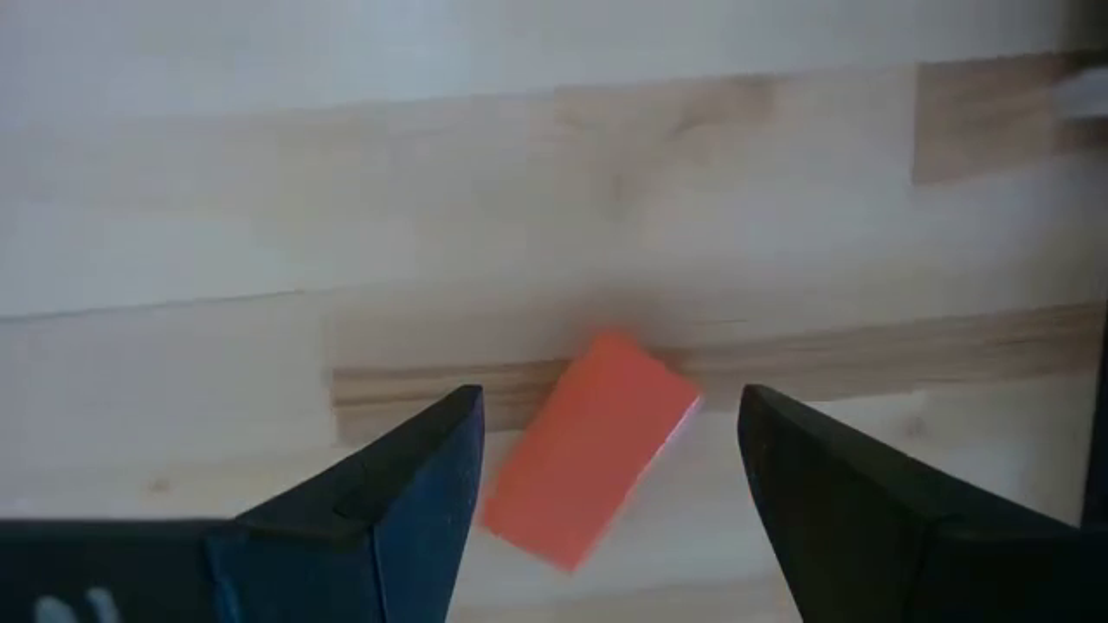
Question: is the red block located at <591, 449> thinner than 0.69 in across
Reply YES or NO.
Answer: NO.

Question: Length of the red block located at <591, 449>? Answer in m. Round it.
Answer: It's 0.06 m long.

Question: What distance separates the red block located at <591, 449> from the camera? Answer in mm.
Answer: It's roughly 142 mm from the lens.

